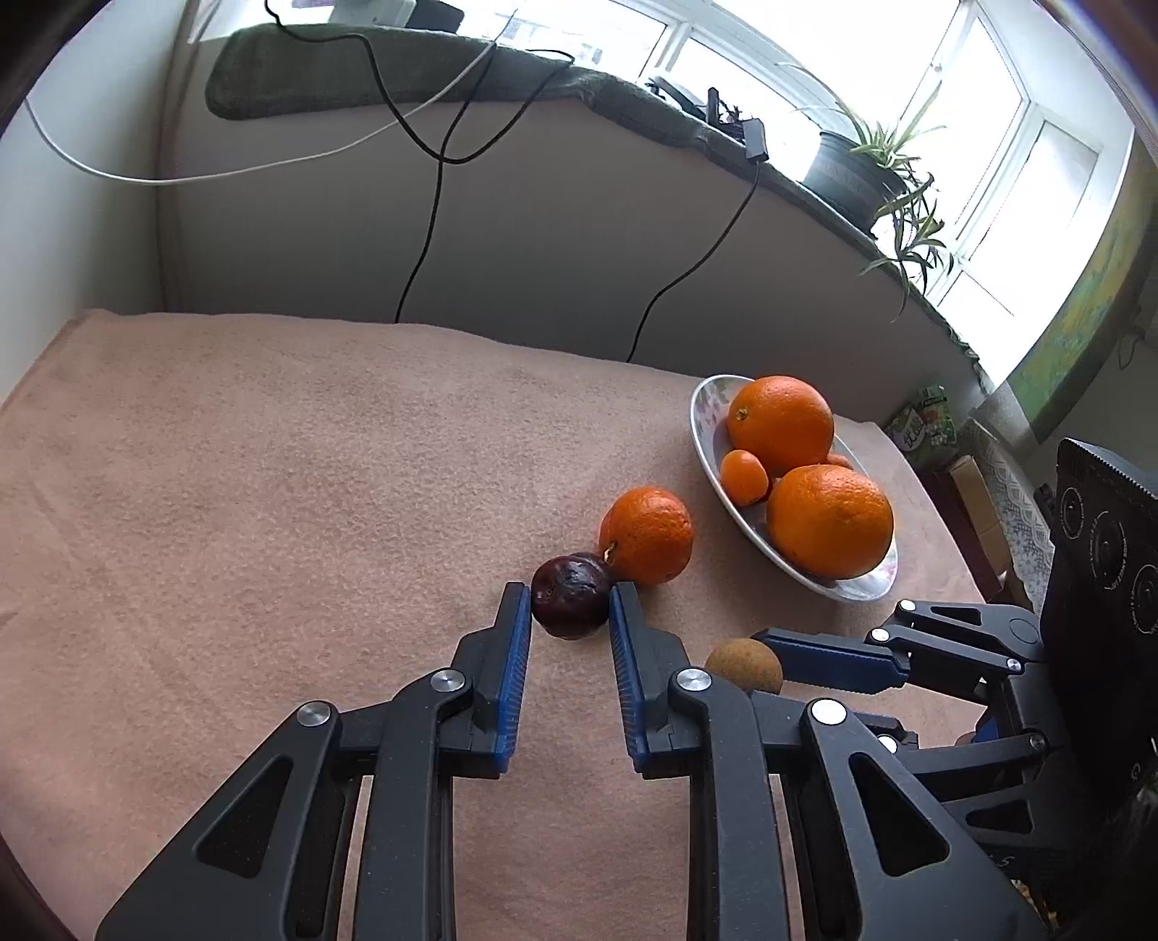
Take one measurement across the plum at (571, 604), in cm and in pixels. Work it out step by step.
Real span ≈ 2.4 cm
Edges: (571, 554), (571, 639)
Span in pixels = 639 − 554 = 85 px
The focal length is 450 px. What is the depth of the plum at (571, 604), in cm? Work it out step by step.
Distance = focal length × real span / span in pixels = 450 × 2.4 / 85 = 12.7 cm
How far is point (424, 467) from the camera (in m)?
0.19
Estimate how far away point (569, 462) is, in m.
0.22
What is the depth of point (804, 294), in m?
0.47
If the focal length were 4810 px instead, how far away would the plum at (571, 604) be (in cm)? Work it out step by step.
Distance = focal length × real span / span in pixels = 4810 × 2.4 / 85 = 135.8 cm
